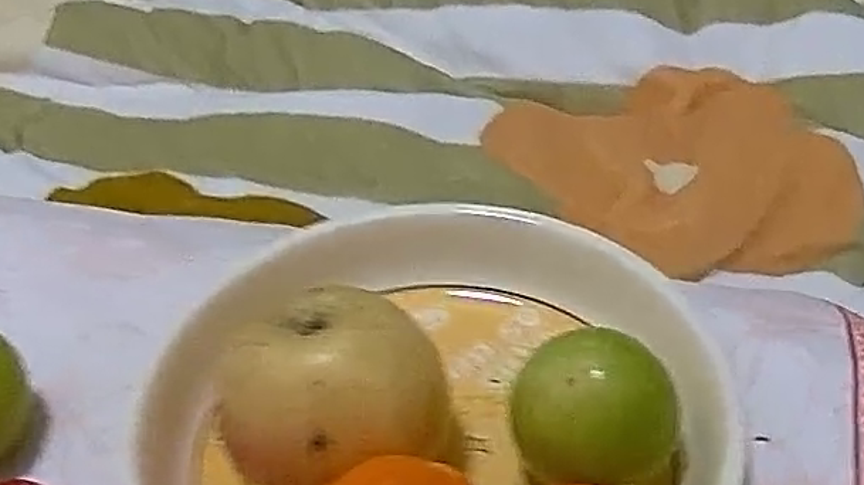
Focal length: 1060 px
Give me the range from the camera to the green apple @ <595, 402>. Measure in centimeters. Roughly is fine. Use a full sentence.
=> Looking through the camera, the green apple @ <595, 402> is about 31 centimeters away.
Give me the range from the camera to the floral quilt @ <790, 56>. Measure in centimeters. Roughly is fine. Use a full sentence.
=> Looking through the camera, the floral quilt @ <790, 56> is about 80 centimeters away.
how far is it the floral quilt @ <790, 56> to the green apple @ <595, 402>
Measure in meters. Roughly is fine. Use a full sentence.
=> The Euclidean distance from the floral quilt @ <790, 56> to the green apple @ <595, 402> measures 0.59 meters.
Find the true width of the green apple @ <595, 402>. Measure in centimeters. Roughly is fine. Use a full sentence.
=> Side to side, the width of the green apple @ <595, 402> is about 5 centimeters.
